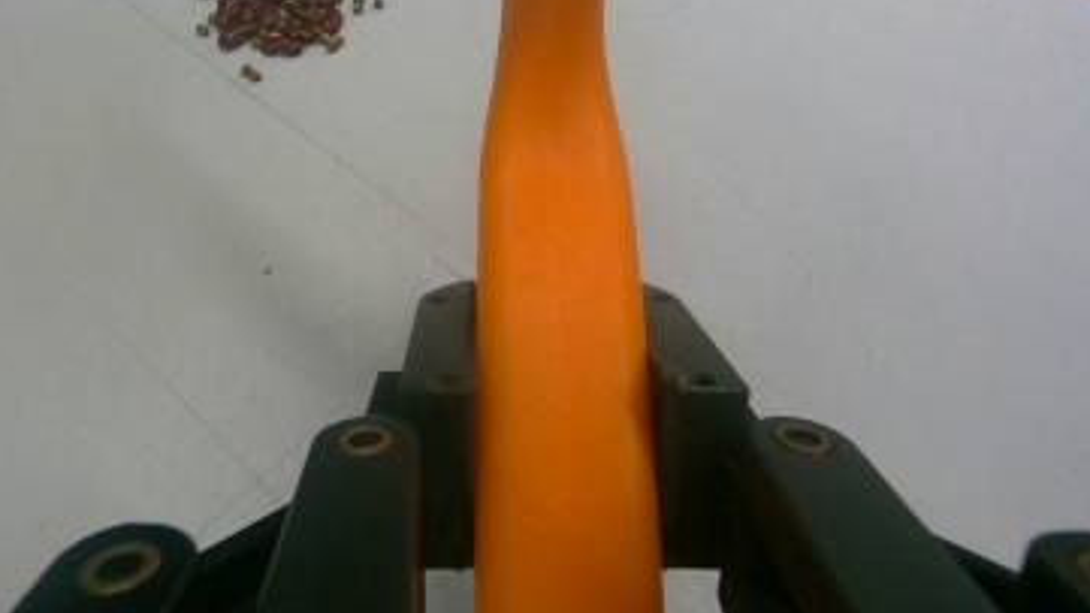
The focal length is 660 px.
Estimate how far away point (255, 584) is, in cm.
6.5
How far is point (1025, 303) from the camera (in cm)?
21.2
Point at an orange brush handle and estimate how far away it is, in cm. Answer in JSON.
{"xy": [569, 517], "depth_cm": 7.6}
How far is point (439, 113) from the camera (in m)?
0.247
